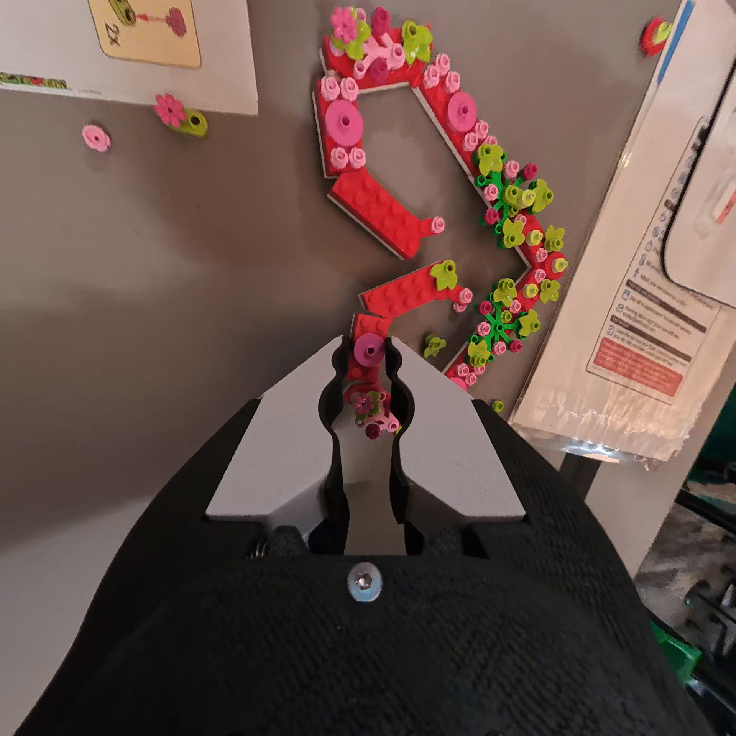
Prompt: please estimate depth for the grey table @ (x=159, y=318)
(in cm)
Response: 14.0 centimetres

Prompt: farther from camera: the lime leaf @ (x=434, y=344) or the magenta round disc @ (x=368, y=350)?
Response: The lime leaf

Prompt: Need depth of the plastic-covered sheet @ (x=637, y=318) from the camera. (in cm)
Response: 23.4 centimetres

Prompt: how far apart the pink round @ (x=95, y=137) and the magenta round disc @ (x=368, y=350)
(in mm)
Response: 131 millimetres

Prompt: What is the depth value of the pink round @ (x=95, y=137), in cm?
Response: 11.4 centimetres

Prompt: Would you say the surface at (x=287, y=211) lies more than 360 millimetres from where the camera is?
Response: No

